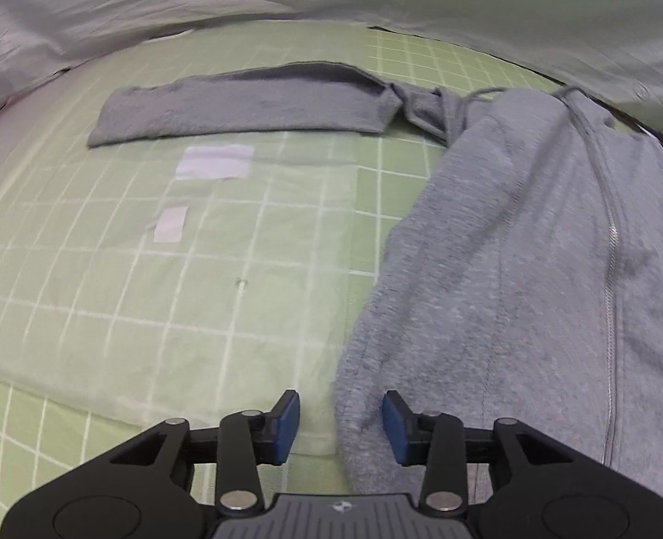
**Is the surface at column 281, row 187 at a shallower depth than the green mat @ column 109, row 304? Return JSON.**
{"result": false}

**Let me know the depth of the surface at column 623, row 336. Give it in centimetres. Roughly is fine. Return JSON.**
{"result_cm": 17}

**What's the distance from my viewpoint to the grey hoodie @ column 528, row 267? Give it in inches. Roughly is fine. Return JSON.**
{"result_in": 7}

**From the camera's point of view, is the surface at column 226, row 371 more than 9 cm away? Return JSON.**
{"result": true}

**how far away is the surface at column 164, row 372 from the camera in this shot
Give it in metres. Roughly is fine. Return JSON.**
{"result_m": 0.16}

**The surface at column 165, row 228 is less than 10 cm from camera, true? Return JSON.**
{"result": false}

